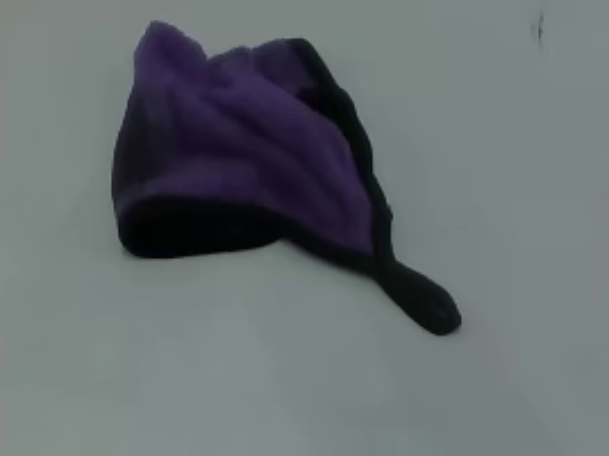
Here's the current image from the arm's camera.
Q1. Depth to the spot at [348, 293], please.
A1. 21.9 in

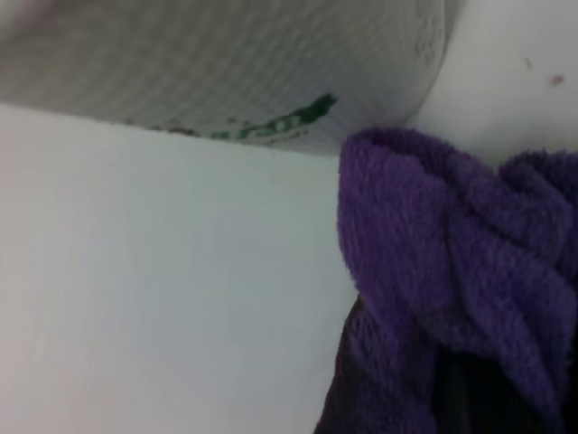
Q2. Depth to the spot at [502, 36], please.
A2. 5.5 in

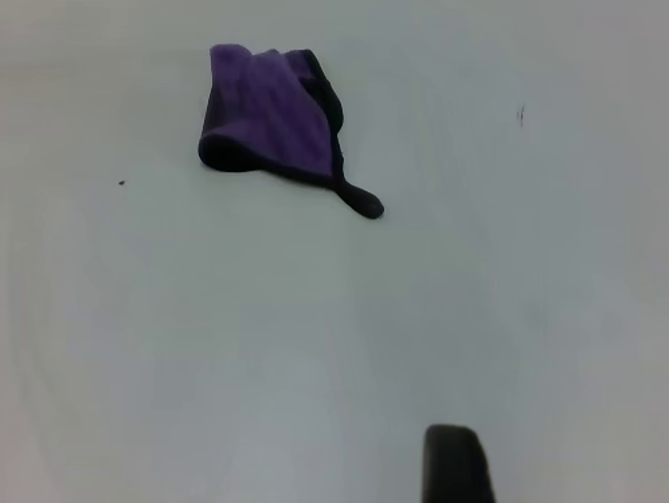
Q3. Depth to the spot at [583, 184], please.
A3. 23.7 in

